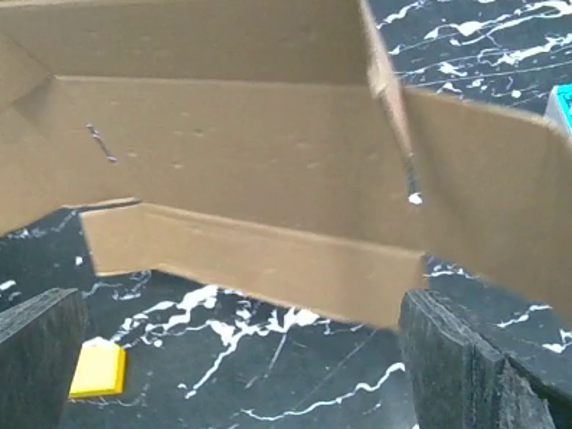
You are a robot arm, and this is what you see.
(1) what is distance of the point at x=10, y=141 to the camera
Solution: 12.1 inches
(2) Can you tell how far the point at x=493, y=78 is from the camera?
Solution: 17.2 inches
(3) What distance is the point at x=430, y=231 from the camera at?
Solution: 8.8 inches
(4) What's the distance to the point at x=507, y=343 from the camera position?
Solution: 4.0 inches
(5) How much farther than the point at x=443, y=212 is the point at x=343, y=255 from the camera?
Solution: 2.0 inches
